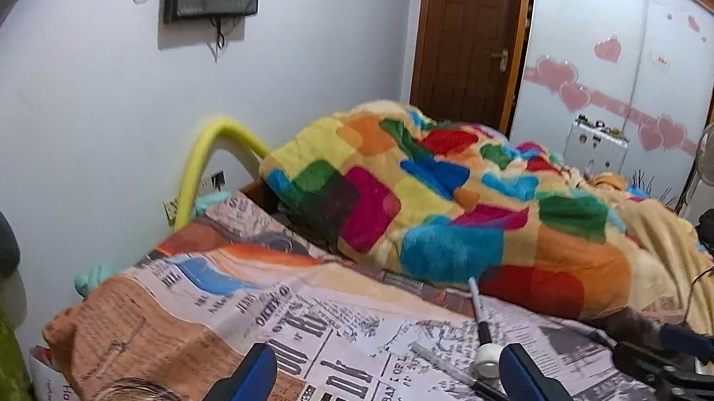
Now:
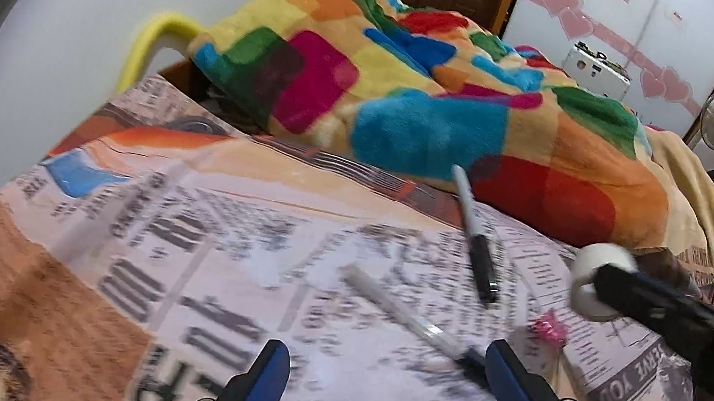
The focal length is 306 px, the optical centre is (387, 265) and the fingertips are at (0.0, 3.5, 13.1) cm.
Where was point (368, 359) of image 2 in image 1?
[426, 387]
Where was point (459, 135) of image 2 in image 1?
[472, 254]
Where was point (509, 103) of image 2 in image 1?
[504, 226]
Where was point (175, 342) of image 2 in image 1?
[321, 384]
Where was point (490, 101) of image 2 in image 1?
[491, 226]
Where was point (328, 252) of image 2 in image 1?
[401, 336]
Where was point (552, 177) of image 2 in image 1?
[536, 274]
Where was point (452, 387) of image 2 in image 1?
[469, 399]
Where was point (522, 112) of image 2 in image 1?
[513, 232]
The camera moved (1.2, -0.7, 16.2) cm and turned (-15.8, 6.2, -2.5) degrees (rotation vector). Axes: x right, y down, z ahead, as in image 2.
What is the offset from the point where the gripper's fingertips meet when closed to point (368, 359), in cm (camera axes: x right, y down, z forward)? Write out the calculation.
Same point in image 1: (426, 387)
Lens distortion: too large to triangulate
Depth by eye ≈ 14.6 cm
Right of the camera ≈ -0.9 cm
Down from the camera ≈ 4.7 cm
From the fingertips = (right, down, depth) - fingertips = (-0.9, 4.7, 14.6) - (0.0, 3.5, 13.1) = (-0.9, 1.2, 1.5) cm
Would the fingertips close on that exact spot? maybe
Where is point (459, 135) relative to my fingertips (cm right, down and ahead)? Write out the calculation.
Same point in image 1: (472, 254)
Lens distortion: too large to triangulate
Depth by eye ≈ 27.6 cm
Right of the camera ≈ 7.1 cm
Down from the camera ≈ -12.7 cm
From the fingertips = (right, down, depth) - fingertips = (7.1, -12.7, 27.6) - (0.0, 3.5, 13.1) = (7.1, -16.2, 14.5) cm
Would the fingertips close on that exact spot? no
